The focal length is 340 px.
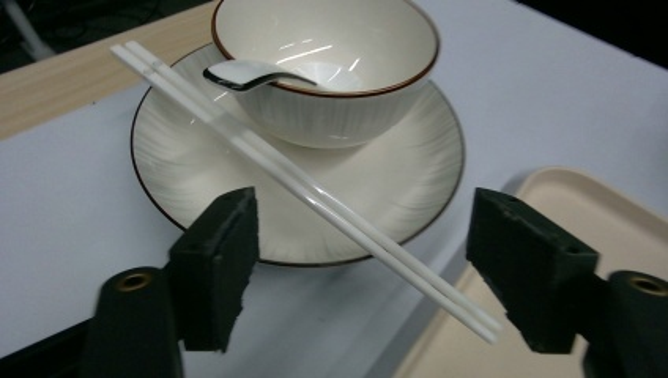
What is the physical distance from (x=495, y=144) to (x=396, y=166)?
8.7 cm

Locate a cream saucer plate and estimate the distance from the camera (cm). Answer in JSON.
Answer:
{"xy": [188, 169], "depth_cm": 18.7}

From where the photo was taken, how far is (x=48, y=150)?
7.83 inches

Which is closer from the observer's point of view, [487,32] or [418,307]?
[418,307]

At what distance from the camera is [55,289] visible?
0.159m

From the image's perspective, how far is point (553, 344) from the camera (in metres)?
0.069

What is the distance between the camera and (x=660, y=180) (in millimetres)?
238

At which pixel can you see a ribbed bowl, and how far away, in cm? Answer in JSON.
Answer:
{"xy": [330, 71], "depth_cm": 21.3}

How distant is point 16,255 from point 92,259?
1.39 inches

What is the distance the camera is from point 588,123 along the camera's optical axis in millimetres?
267

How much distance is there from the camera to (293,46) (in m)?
0.207

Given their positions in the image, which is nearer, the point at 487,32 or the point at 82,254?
the point at 82,254

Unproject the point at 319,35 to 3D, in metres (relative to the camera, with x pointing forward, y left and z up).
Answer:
(0.213, 0.010, 0.096)

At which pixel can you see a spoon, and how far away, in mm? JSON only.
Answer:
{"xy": [248, 74], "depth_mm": 119}

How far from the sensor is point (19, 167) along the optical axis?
191mm

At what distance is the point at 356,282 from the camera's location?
176mm

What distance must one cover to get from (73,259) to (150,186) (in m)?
0.057

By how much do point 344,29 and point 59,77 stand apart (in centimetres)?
22.3

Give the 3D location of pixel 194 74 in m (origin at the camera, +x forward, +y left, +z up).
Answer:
(0.213, 0.087, 0.072)

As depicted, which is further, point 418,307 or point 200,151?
point 200,151
